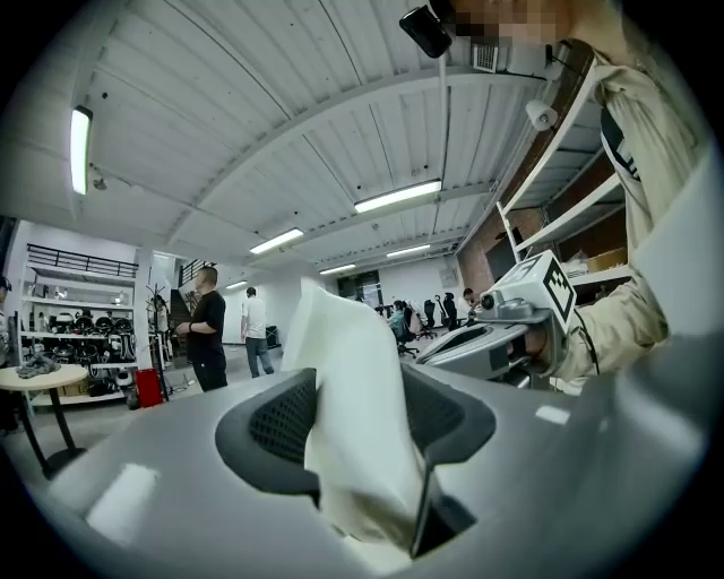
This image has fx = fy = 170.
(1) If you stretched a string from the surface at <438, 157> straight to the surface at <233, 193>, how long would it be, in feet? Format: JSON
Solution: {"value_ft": 9.5}
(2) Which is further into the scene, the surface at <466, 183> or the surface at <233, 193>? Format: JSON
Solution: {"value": "surface at <466, 183>"}
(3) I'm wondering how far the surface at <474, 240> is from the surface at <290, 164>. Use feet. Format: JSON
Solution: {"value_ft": 14.9}
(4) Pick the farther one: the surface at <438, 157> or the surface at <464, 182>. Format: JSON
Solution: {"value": "surface at <464, 182>"}
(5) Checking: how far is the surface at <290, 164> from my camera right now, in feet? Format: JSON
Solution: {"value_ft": 5.8}
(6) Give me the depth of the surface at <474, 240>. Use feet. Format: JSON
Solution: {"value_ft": 13.1}
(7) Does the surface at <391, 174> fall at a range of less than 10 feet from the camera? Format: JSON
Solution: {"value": true}
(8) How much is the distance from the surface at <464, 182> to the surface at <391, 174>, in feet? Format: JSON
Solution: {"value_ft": 4.6}
